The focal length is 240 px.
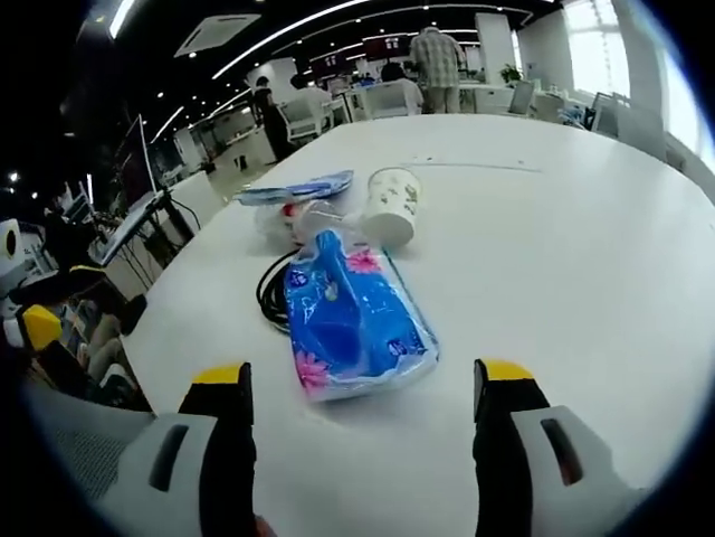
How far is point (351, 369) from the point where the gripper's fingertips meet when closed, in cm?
2.6

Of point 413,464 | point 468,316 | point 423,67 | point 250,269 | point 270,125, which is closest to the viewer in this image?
point 413,464

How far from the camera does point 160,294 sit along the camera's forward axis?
331 mm

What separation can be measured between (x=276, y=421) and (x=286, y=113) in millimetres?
3123

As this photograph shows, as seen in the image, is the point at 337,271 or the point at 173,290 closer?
the point at 337,271

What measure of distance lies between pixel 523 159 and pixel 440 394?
0.468 meters

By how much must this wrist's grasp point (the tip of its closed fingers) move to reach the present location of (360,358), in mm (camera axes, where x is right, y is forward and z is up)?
(-12, 16, -5)

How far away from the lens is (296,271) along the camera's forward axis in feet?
0.698

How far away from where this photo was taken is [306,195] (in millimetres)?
291

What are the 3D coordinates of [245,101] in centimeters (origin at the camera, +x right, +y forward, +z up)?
(-278.9, 417.1, 392.7)

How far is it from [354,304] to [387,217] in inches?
4.18

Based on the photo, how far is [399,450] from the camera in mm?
116

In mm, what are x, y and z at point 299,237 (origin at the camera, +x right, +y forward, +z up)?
(-76, 286, 33)

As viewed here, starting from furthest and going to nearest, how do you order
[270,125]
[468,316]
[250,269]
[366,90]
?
[270,125] → [366,90] → [250,269] → [468,316]

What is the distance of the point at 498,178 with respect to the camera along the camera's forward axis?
323 millimetres

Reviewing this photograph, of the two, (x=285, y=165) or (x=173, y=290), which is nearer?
(x=173, y=290)

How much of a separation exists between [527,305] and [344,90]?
3.667m

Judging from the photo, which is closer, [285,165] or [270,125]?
[285,165]

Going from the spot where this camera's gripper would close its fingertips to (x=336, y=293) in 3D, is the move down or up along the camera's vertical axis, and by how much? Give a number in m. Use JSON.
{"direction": "up", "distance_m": 0.033}

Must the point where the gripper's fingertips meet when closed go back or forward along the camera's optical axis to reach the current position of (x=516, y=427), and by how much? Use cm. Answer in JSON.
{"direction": "back", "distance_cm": 7.8}

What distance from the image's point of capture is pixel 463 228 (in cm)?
25.5

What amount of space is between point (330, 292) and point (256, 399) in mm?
115

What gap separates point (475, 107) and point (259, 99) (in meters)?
2.831

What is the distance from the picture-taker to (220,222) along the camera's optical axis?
1.561 ft

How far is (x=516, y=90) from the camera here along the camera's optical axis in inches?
57.63

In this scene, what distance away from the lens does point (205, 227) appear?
48.9 centimetres

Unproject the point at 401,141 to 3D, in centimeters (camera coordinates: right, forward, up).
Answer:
(10.7, 56.2, 32.7)
